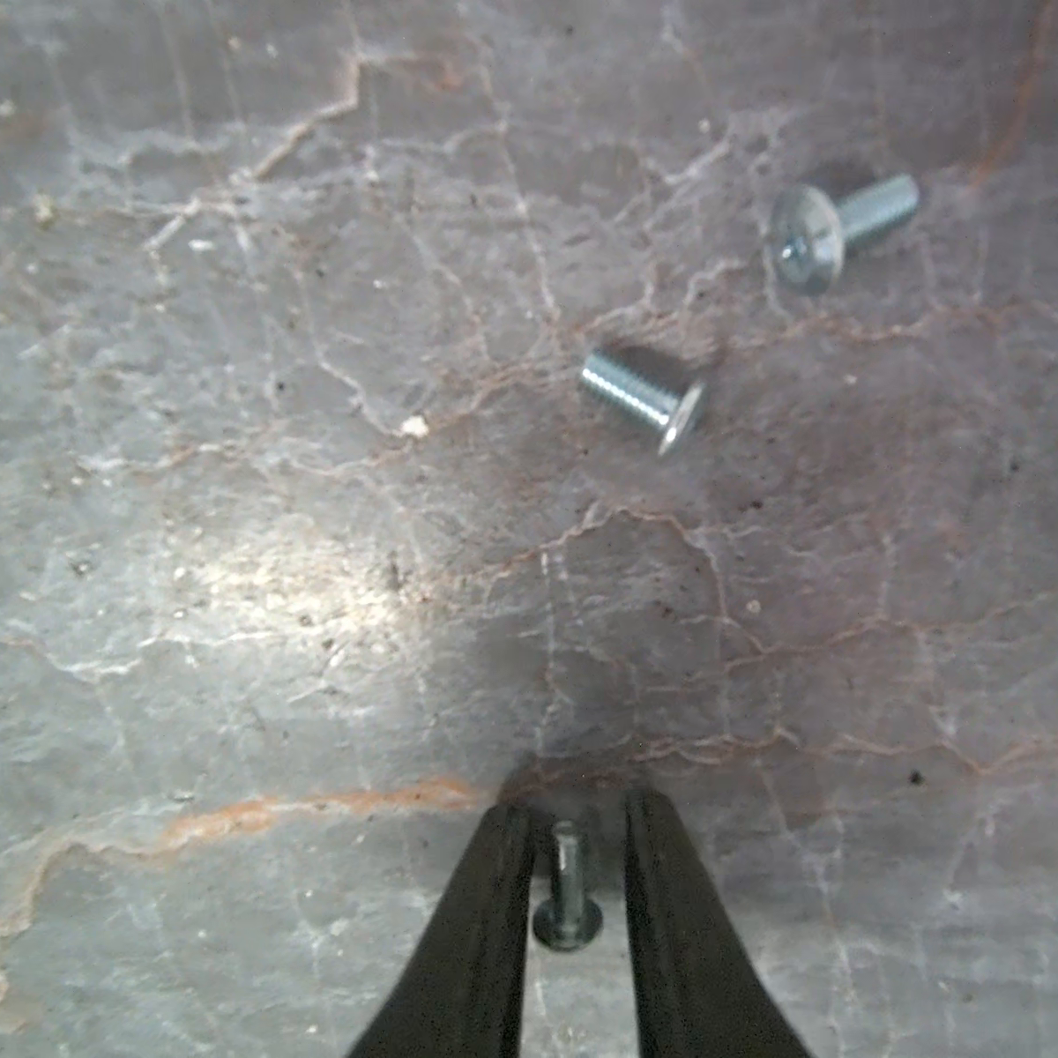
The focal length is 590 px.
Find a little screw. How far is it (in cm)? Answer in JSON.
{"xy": [569, 916], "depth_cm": 9.7}
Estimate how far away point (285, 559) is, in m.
0.087
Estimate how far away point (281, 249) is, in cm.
7.7
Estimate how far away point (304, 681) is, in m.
0.092
